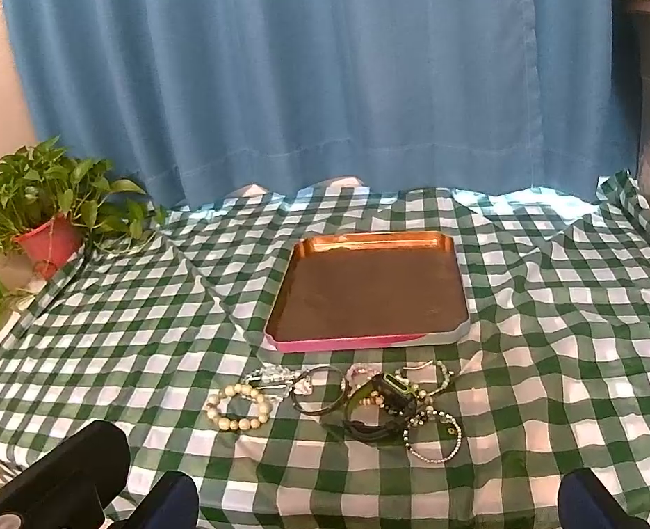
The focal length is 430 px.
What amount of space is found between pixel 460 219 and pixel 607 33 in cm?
43.1

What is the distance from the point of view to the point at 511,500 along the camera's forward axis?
11.38 inches

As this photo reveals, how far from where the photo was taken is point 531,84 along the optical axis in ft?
2.050

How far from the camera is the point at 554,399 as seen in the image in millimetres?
362

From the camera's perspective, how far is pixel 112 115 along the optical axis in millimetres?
821

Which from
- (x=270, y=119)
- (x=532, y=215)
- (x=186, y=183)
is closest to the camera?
(x=532, y=215)

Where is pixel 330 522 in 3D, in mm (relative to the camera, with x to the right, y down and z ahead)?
(0, 222, 324)

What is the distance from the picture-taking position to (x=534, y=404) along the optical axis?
0.358m

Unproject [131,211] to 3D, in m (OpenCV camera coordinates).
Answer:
(-0.418, -0.127, 0.856)

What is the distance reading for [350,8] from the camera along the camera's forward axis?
2.095 ft

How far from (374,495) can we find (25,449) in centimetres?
46.3

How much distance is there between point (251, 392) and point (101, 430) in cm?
36.8

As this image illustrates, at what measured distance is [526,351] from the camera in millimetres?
429

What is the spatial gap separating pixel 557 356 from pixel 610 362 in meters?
0.073

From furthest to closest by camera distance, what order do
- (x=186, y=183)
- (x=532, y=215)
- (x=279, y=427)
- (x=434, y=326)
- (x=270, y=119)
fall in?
1. (x=186, y=183)
2. (x=270, y=119)
3. (x=532, y=215)
4. (x=434, y=326)
5. (x=279, y=427)

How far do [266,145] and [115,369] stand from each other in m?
0.513

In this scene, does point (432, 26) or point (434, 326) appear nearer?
point (434, 326)

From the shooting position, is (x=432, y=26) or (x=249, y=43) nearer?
(x=432, y=26)

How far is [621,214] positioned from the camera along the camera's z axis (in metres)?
0.677

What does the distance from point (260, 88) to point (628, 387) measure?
29.67 inches

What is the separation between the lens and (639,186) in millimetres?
656

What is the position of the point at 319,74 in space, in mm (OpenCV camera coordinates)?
(-19, -364, 760)

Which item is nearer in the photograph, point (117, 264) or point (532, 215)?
point (532, 215)
